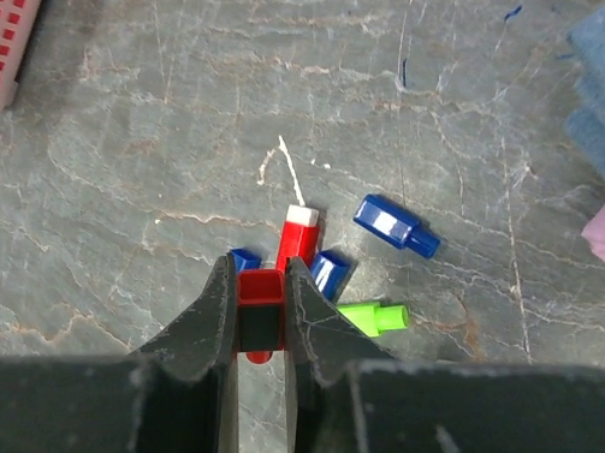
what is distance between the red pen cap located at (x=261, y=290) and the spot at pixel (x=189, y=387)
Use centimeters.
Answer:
8.2 cm
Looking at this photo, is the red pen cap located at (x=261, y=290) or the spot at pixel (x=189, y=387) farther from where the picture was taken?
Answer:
The red pen cap located at (x=261, y=290)
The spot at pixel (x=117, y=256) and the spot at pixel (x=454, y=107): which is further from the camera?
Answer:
The spot at pixel (x=117, y=256)
